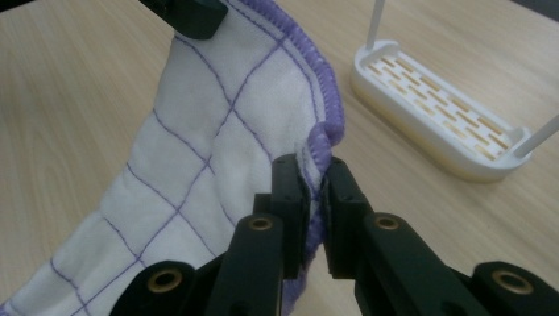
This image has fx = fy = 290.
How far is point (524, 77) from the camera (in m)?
0.286
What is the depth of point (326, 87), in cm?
9.6
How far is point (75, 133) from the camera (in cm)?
27.2
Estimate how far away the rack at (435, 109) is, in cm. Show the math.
Physical size ≈ 16.4 cm
Edge pixels: (359, 48), (527, 158)
Apparent size = sqrt((527 - 359)^2 + (158 - 48)^2) = 201 px
Depth = focal length * physical size / apparent size = 290 * 16.4 / 201 = 23.7 cm
